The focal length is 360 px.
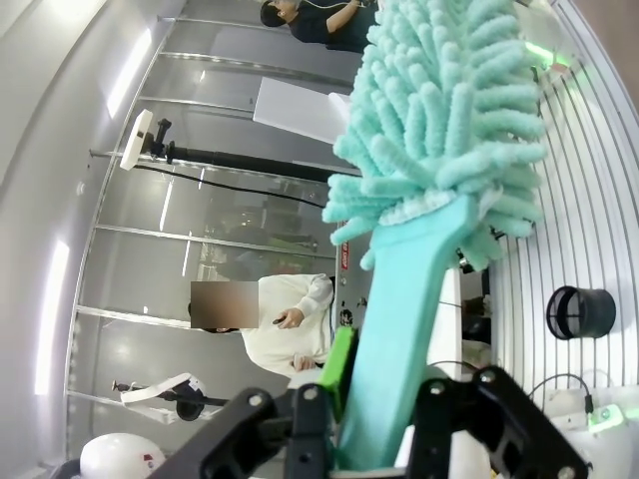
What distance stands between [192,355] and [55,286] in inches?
42.62

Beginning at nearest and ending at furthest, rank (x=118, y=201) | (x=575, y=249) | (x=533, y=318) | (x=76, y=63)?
(x=575, y=249) → (x=533, y=318) → (x=76, y=63) → (x=118, y=201)

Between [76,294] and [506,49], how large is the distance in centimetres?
281.7

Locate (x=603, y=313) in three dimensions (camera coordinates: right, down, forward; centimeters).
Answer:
(41.2, 9.2, 39.0)

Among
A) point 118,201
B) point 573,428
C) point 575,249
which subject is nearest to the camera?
point 573,428

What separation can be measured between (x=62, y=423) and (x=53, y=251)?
4.307ft

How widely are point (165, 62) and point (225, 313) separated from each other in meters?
2.582

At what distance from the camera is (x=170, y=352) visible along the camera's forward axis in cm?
231.1

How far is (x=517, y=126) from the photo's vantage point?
0.096 metres

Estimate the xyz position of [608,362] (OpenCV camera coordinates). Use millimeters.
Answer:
(441, 169, 390)

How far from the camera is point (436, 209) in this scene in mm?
103

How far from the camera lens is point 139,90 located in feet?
8.948

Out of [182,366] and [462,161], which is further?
[182,366]

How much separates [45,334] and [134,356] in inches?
25.98

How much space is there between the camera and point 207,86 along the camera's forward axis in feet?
9.516

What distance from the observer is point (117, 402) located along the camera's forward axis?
2.142 meters

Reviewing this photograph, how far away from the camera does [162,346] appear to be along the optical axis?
2307 millimetres

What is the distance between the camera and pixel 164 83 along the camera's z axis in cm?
279.0

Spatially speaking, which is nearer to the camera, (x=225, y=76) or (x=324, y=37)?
(x=324, y=37)

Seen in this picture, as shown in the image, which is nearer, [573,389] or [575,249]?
[573,389]

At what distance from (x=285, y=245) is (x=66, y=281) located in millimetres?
1662

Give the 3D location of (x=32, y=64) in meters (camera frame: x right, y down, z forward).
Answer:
(-1.464, -0.967, 1.300)

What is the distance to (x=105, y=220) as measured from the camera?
2412 mm
